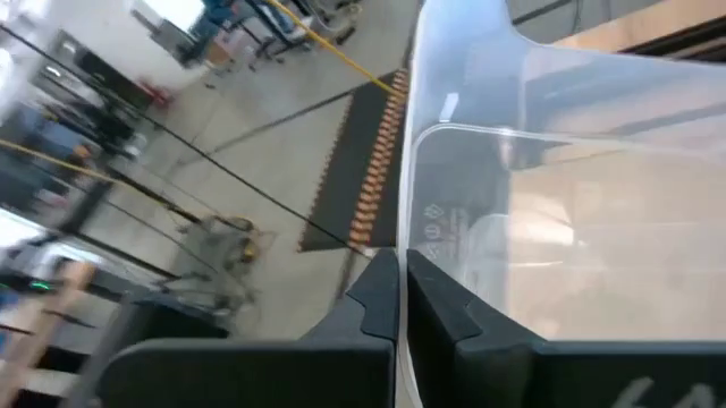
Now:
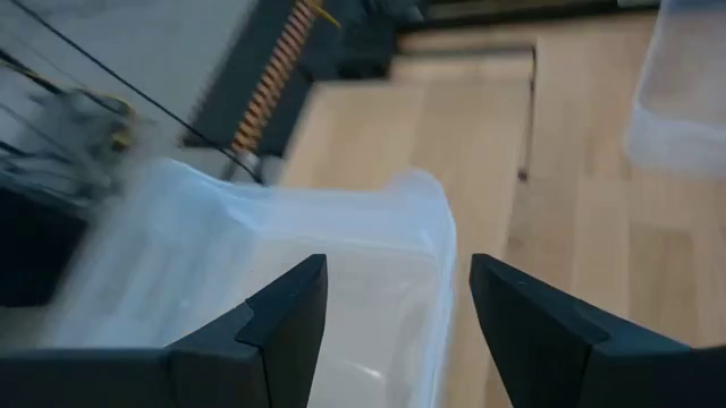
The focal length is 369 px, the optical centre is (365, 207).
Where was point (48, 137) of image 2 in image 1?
[192, 259]
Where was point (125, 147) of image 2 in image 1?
[252, 258]
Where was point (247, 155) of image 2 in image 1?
[364, 248]
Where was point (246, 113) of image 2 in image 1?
[356, 213]
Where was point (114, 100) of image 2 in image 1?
[240, 219]
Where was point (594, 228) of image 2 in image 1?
out of view
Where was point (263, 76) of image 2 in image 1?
[366, 176]
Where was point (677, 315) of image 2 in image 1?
out of view
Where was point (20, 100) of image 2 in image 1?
[171, 232]
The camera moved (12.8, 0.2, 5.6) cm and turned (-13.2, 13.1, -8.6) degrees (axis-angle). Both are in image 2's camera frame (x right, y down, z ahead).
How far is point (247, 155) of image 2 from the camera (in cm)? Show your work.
Match in image 1: (364, 248)
Lens distortion: small
With the camera's turn undone = (364, 248) rotated by (13.2, -13.1, 8.6) degrees = (278, 155)
Parallax in x = 278 - 247 = 31 px
Pixels from centre = 278 - 365 = -87 px
Depth = (focal length * move right - pixels from centre * move ahead) / parallax = (369 * 12.8 - (-87) * 5.6) / 31 = (4723.2 - (-487.2)) / 31 = 5210.4 / 31 = 168.1 cm
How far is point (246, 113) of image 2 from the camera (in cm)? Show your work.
Match in image 1: (356, 213)
Lens distortion: small
With the camera's turn undone = (356, 213) rotated by (13.2, -13.1, 8.6) degrees = (274, 117)
Parallax in x = 274 - 246 = 28 px
Pixels from centre = 274 - 365 = -91 px
Depth = (focal length * move right - pixels from centre * move ahead) / parallax = (369 * 12.8 - (-91) * 5.6) / 28 = (4723.2 - (-509.6)) / 28 = 5232.8 / 28 = 186.9 cm
